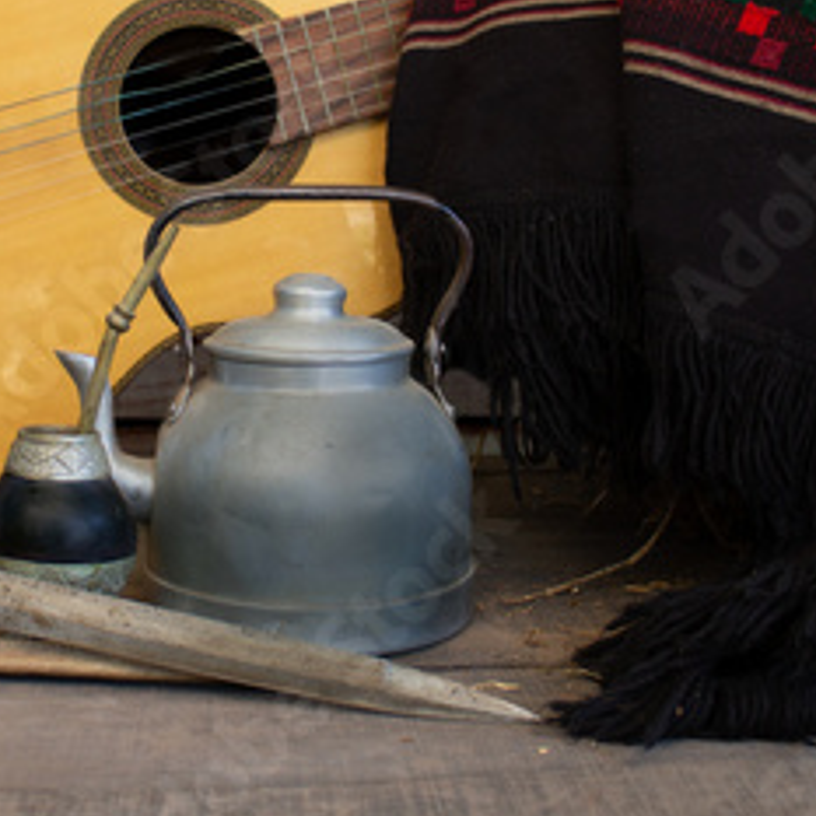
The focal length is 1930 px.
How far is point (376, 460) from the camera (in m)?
0.883
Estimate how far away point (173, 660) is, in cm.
84.3
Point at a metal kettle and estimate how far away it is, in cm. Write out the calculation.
Location: (306, 467)
Endpoints: (218, 194), (365, 649)
Span in pixels = √((365 − 218)² + (649 − 194)²) = 478 px
Actual span ≈ 22.1 cm
Distance from the camera = focal length × actual span ÷ span in pixels = 1930 × 22.1 ÷ 478 = 89.2 cm
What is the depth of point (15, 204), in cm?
107.1
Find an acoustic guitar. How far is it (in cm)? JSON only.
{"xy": [15, 138], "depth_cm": 107.9}
